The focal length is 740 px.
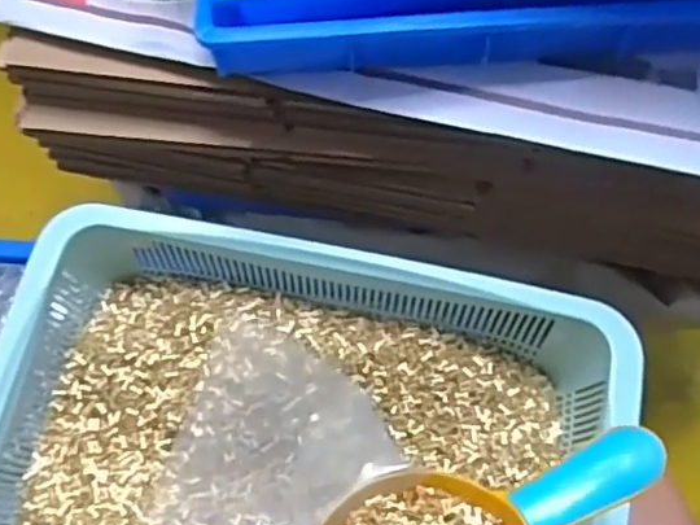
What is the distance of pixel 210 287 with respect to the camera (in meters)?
0.572

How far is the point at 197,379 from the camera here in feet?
1.752

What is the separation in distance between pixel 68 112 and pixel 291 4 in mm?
199

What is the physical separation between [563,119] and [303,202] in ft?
0.742

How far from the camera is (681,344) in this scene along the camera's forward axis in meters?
0.795

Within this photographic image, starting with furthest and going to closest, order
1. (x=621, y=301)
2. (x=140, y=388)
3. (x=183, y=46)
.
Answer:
(x=621, y=301), (x=140, y=388), (x=183, y=46)

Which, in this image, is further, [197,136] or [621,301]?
[621,301]

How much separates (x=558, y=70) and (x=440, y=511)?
0.276m

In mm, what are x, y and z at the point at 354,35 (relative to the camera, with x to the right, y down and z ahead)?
(2, -134, 455)

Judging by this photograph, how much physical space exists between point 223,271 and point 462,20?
253 millimetres

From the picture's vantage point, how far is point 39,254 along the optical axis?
1.708 ft

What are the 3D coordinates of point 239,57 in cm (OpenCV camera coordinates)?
(-6.8, -12.2, 45.8)

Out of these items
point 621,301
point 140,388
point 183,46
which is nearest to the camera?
point 183,46

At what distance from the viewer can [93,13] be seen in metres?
0.507

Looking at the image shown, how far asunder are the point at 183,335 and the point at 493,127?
0.868 feet

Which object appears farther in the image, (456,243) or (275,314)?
(456,243)

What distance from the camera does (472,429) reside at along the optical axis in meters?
0.536

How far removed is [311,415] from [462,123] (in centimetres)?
22.4

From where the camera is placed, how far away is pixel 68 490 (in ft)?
1.683

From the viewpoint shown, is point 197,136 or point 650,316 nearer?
point 197,136

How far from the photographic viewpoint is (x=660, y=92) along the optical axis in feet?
1.512

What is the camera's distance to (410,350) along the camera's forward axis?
0.544m

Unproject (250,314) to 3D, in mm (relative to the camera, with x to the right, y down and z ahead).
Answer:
(-75, 40, 552)
